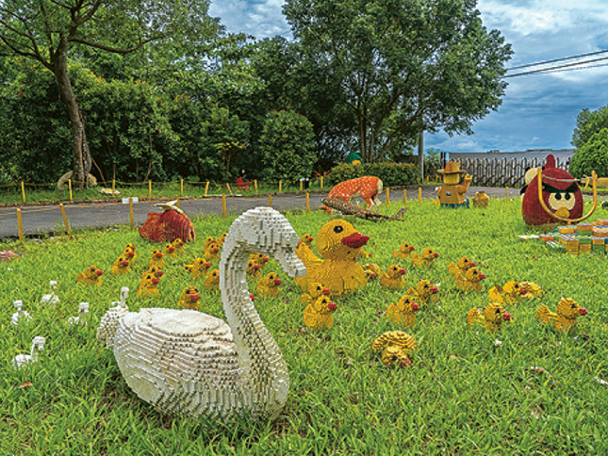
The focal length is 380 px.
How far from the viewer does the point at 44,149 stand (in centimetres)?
1591

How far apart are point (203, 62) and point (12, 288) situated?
59.8 feet

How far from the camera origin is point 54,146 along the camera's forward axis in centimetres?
1596

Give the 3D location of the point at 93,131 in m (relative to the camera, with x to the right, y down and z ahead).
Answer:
(-8.99, -4.14, 16.61)

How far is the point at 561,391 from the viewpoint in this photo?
226 centimetres

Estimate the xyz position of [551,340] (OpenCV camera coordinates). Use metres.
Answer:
(1.87, 0.85, 2.88)

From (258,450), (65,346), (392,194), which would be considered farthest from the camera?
(392,194)

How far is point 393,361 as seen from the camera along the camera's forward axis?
256 centimetres

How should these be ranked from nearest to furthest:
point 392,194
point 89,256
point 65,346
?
point 65,346
point 89,256
point 392,194

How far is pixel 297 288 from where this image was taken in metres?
4.12

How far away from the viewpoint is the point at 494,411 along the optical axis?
83.9 inches

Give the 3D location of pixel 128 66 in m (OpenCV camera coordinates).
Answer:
(-9.03, -8.33, 19.97)

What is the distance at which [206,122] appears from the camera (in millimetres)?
19052

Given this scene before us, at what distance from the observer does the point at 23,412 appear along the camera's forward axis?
2.12 metres

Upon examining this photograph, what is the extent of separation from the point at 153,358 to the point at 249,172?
20.3m

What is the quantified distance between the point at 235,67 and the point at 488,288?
61.2ft

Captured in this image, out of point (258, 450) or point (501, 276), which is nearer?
point (258, 450)

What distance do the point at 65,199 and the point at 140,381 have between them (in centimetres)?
1365

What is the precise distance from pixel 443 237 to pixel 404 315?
3.92 meters

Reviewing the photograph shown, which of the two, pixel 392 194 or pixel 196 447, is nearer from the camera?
pixel 196 447

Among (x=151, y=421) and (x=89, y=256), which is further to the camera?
(x=89, y=256)

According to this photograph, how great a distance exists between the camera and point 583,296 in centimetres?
368

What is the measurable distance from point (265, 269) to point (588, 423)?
3.40m
